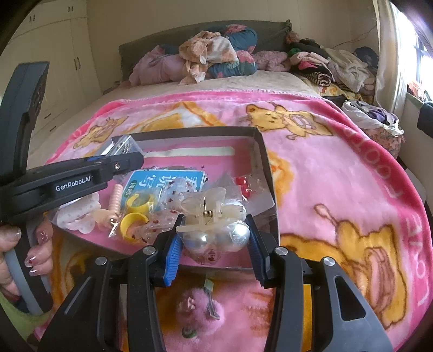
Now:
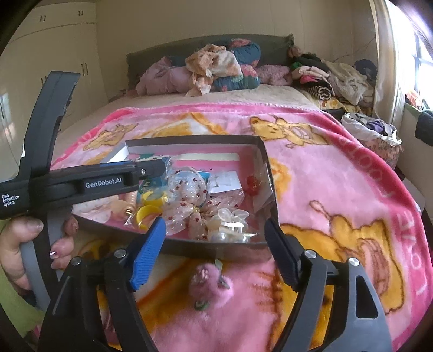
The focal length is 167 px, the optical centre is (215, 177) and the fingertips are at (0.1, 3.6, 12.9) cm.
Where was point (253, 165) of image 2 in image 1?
[250, 160]
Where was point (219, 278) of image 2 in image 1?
[207, 306]
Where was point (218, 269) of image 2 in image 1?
[207, 294]
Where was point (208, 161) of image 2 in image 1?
[200, 157]
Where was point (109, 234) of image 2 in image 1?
[92, 248]
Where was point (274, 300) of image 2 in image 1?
[270, 324]
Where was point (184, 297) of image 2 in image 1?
[173, 320]
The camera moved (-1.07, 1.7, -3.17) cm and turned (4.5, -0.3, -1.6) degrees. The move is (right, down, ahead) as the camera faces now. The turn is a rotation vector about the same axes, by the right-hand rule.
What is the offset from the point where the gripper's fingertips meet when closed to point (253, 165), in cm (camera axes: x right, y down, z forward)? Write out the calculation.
Same point in image 1: (250, 160)
Lens distortion: small
Corrected for the turn = (250, 160) rotated by (-4.5, 0.3, 1.6) degrees = (251, 174)
Shift in y = 174 − 165 = 9 px, too small to triangulate
Depth by eye ≈ 28.7 cm
Right of the camera ≈ 6.7 cm
Down from the camera ≈ -2.2 cm
Offset = (right, down, depth) − fingertips = (6.7, -2.2, 28.7) − (0.1, 3.6, 12.9) = (6.6, -5.8, 15.8) cm
Between the fingers? no
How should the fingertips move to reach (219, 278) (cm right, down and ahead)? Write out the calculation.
Same point in image 1: (207, 306)
Lens distortion: too large to triangulate
Depth by eye ≈ 11.2 cm
Right of the camera ≈ 0.3 cm
Down from the camera ≈ 7.8 cm
Offset = (right, down, depth) − fingertips = (0.3, 7.8, 11.2) − (0.1, 3.6, 12.9) = (0.2, 4.2, -1.7) cm
Between the fingers? no
